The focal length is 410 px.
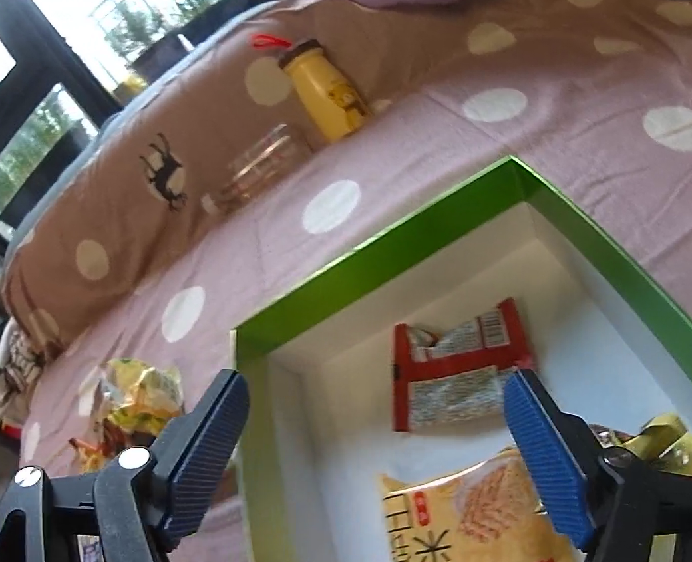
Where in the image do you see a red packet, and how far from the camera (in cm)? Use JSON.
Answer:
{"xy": [451, 373], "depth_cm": 21.5}

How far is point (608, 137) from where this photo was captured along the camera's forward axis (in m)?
0.277

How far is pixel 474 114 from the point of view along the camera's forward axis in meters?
0.382

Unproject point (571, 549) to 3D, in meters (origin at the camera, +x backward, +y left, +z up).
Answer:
(-0.119, -0.086, -0.109)

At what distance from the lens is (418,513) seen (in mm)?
163

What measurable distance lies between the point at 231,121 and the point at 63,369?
1.586ft

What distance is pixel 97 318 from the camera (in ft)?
1.961

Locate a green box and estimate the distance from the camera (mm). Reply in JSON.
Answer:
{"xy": [657, 315], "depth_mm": 131}

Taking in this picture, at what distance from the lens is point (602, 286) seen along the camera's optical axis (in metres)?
0.183

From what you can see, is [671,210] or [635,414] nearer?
[635,414]

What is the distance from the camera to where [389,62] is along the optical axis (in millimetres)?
492

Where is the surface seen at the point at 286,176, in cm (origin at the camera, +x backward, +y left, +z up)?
(-50.2, 7.6, 13.1)

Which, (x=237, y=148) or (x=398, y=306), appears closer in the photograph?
(x=398, y=306)

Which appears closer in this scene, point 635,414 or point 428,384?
point 635,414

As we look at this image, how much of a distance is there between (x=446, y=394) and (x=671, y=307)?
12.8 cm

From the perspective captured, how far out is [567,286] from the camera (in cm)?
22.3

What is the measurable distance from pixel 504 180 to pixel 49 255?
2.318ft

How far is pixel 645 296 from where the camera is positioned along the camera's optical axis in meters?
0.137

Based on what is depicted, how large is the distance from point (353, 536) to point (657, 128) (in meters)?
0.381

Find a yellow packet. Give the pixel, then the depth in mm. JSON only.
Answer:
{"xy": [467, 528], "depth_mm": 148}
